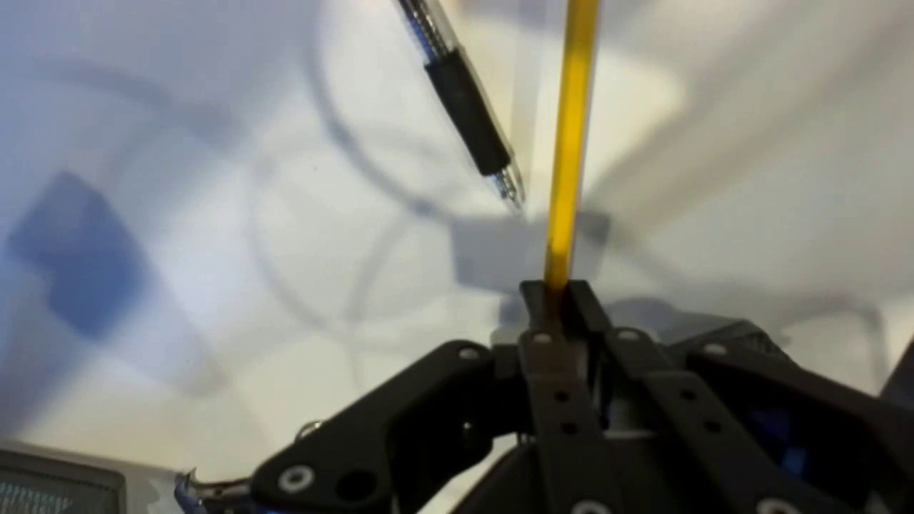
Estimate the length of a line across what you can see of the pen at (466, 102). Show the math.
Real size ≈ 1.2 cm
Endpoints: (447, 112), (484, 94)
Size in pixels = √((484 - 447)² + (112 - 94)²) = 41 px
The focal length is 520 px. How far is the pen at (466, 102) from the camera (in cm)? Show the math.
Depth = focal length × real size / size in pixels = 520 × 1.2 / 41 = 15.2 cm
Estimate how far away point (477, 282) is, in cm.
19.8
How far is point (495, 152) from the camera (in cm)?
16.3
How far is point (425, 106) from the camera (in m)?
0.164
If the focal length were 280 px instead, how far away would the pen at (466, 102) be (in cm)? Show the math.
Depth = focal length × real size / size in pixels = 280 × 1.2 / 41 = 8.2 cm
